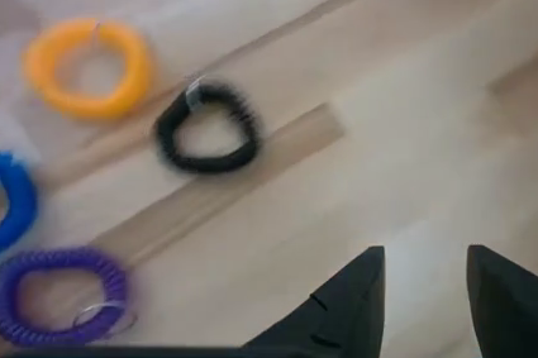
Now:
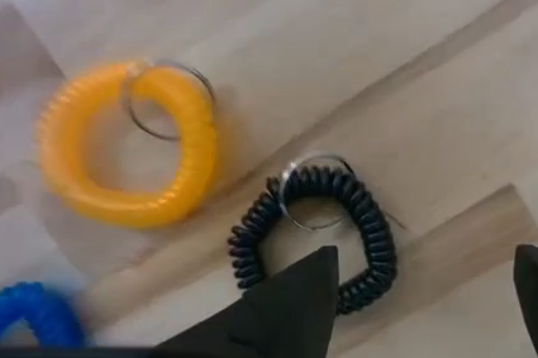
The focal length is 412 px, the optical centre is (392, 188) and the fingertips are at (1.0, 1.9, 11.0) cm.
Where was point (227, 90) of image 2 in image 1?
[159, 39]
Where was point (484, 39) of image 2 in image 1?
[315, 21]
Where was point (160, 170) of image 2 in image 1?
[109, 83]
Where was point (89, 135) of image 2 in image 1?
[61, 60]
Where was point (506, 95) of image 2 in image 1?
[325, 52]
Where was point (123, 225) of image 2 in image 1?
[79, 117]
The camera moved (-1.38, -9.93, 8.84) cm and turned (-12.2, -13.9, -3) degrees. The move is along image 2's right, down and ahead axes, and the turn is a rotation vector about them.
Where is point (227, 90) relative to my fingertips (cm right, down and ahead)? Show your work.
Same point in image 1: (159, 39)
Lens distortion: small
Corrected for the turn = (159, 39) rotated by (12.2, 13.9, 3) degrees = (271, -58)
Parallax in y = -58 - 90 = -148 px
Pixels from centre = -58 - 188 = -246 px
Depth = (focal length · move down - pixels from centre · move ahead) / parallax = (412 · (-9.93) - (-246) · 8.84) / (-148) = (-4091.16 - (-2174.64)) / (-148) = -1916.52 / (-148) = 12.9 cm
Right of the camera = (x - centre x) · depth / focal length = (227 - 392) · 12.9 / 412 = -5.2 cm
Down from the camera = (y - centre y) · depth / focal length = (90 - 188) · 12.9 / 412 = -3.1 cm
Offset = (right, down, depth) - fingertips = (-5.2, -3.1, 12.9) - (1.0, 1.9, 11.0) = (-6.2, -5.0, 1.9) cm
Between the fingers? no
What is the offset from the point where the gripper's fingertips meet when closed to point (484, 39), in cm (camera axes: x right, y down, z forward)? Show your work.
Same point in image 1: (315, 21)
Lens distortion: small
Corrected for the turn = (315, 21) rotated by (12.2, 13.9, 3) degrees = (425, -91)
Parallax in y = -91 - 39 = -130 px
Pixels from centre = -91 - 188 = -279 px
Depth = (focal length · move down - pixels from centre · move ahead) / parallax = (412 · (-9.93) - (-279) · 8.84) / (-130) = (-4091.16 - (-2466.36)) / (-130) = -1624.8 / (-130) = 12.5 cm
Right of the camera = (x - centre x) · depth / focal length = (484 - 392) · 12.5 / 412 = 2.8 cm
Down from the camera = (y - centre y) · depth / focal length = (39 - 188) · 12.5 / 412 = -4.5 cm
Offset = (right, down, depth) - fingertips = (2.8, -4.5, 12.5) - (1.0, 1.9, 11.0) = (1.8, -6.4, 1.5) cm
Between the fingers? no
